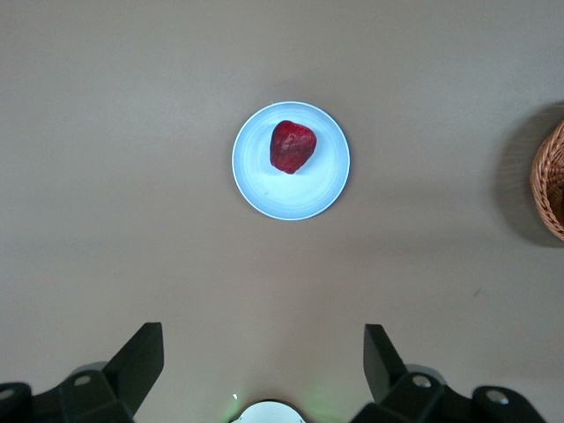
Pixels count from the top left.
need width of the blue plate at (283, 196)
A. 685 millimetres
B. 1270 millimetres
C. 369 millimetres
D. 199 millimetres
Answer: D
